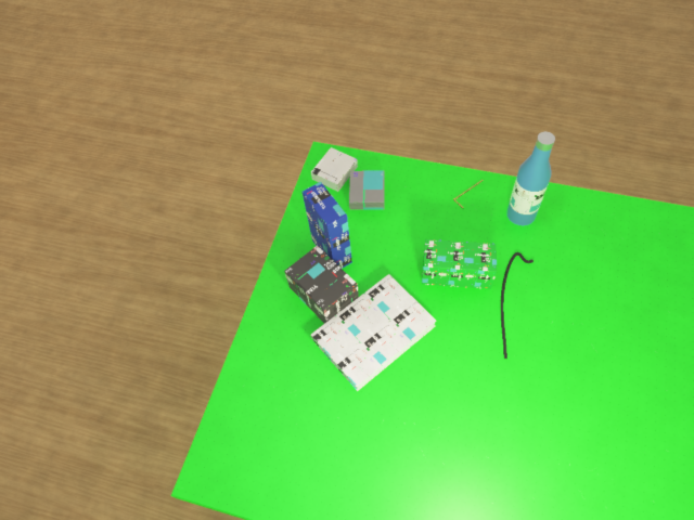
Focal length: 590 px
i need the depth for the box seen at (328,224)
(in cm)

~104.5 cm

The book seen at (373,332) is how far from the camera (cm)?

~109.2 cm

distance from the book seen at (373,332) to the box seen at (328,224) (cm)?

~21.8 cm

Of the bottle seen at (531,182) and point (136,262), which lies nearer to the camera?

the bottle seen at (531,182)

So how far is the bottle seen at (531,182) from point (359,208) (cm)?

~35.8 cm

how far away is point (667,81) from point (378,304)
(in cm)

~187.2 cm

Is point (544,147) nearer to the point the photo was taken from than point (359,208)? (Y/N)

Y

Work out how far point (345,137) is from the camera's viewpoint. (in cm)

~228.1 cm

